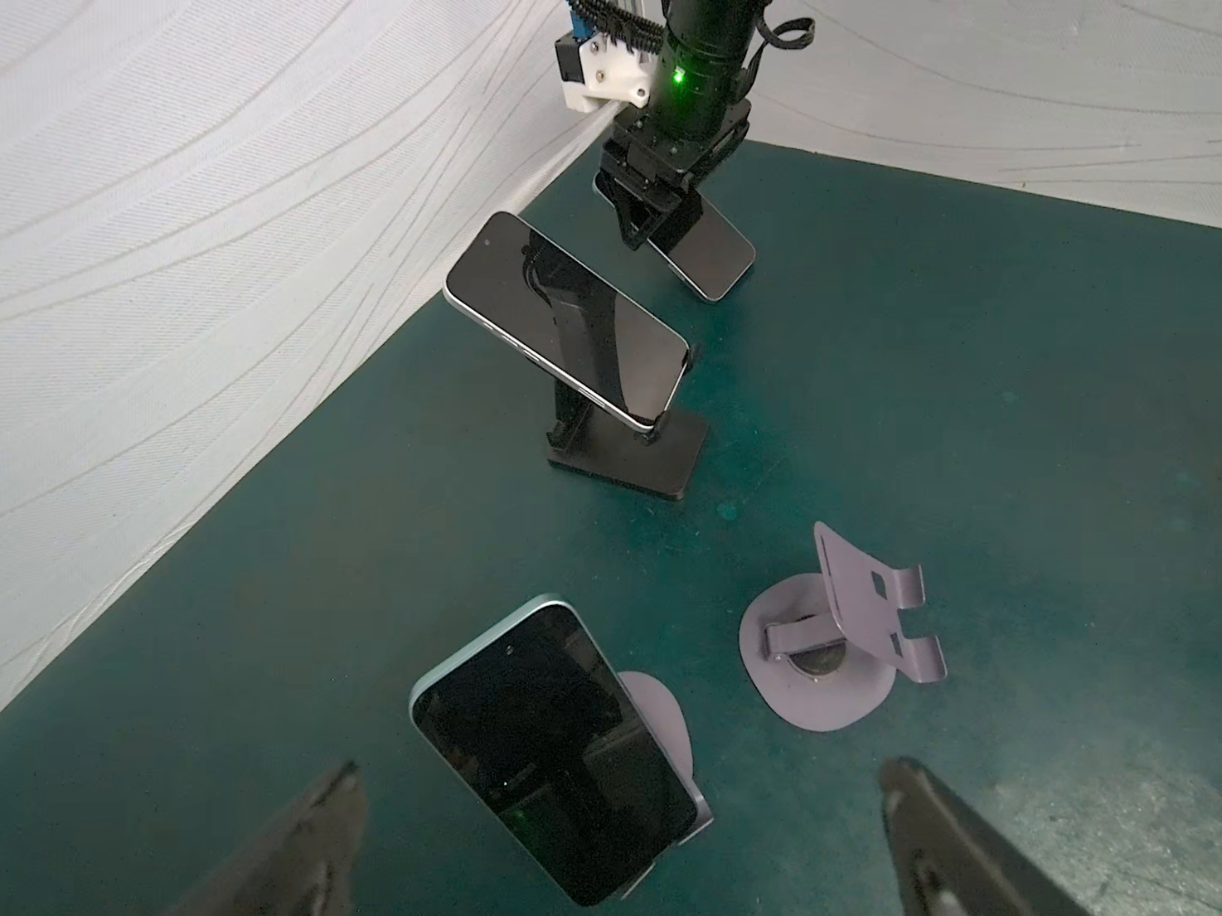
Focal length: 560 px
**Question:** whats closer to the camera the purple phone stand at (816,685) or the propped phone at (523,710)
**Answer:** propped phone

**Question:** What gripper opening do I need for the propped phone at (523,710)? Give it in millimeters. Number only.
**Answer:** 70

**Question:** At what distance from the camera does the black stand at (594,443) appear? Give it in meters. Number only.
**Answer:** 0.430

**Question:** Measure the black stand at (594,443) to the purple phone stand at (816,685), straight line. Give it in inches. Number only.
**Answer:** 8.6

